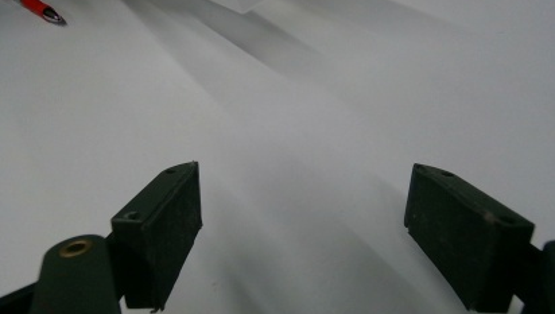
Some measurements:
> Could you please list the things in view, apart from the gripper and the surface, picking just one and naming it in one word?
Pen
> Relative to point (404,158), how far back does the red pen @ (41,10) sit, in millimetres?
93 mm
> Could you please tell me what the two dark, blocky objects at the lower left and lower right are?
The gripper's fingers
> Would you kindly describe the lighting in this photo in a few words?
Dim, with soft shadows
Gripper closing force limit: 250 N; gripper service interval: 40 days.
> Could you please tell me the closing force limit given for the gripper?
The gripper's closing force limit is 250 N.
